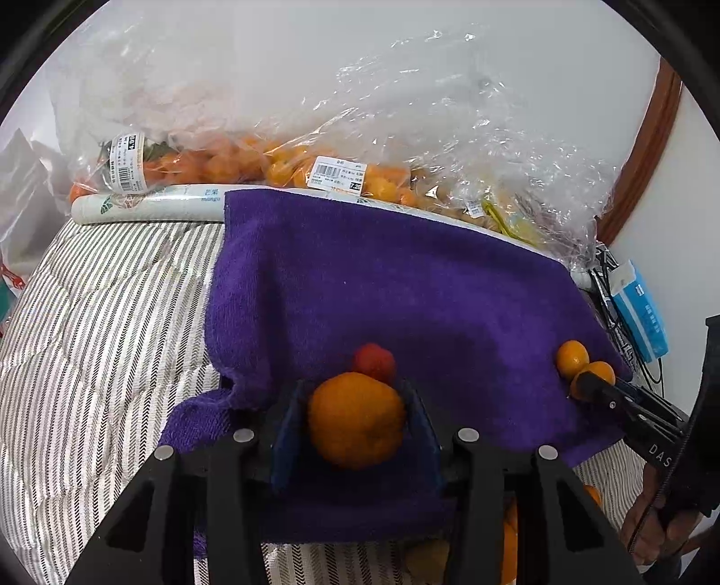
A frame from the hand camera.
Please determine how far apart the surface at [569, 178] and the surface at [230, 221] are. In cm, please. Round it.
40 cm

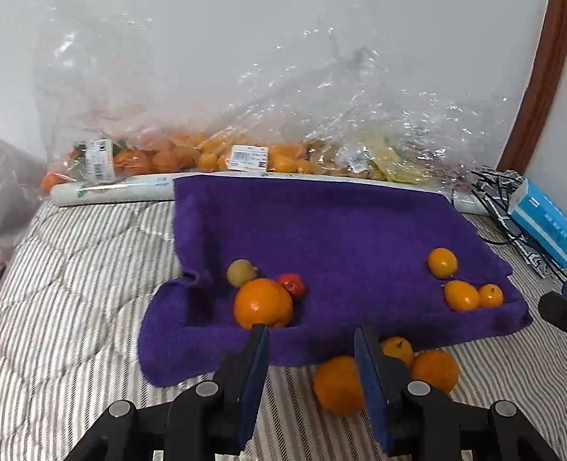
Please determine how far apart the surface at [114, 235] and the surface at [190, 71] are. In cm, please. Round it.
24 cm

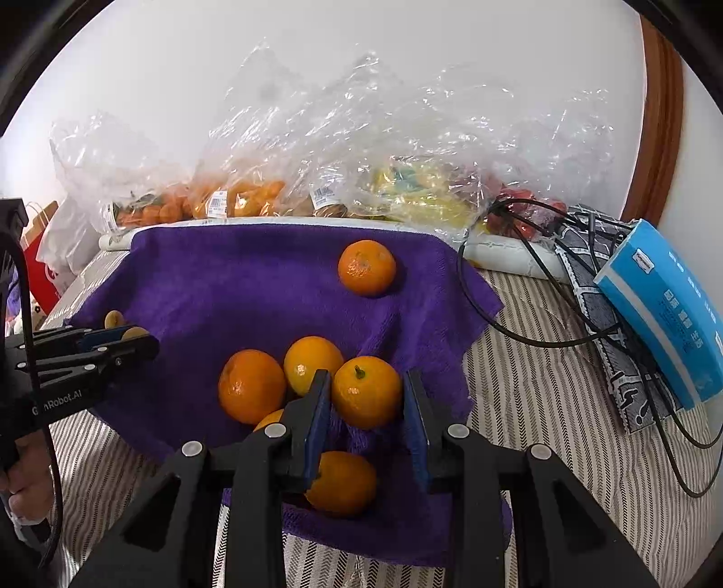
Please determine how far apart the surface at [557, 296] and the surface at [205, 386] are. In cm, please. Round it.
30 cm

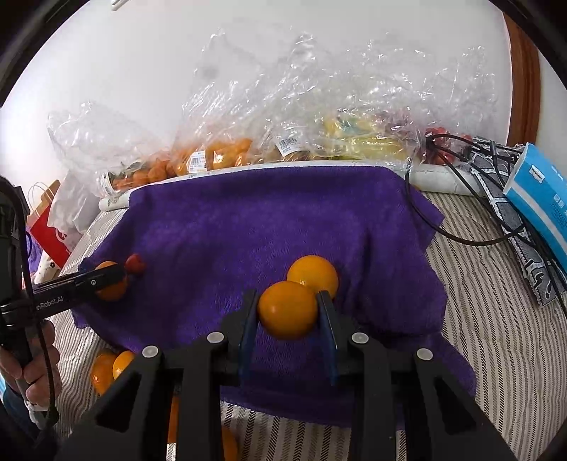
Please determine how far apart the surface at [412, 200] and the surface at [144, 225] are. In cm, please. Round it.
32 cm

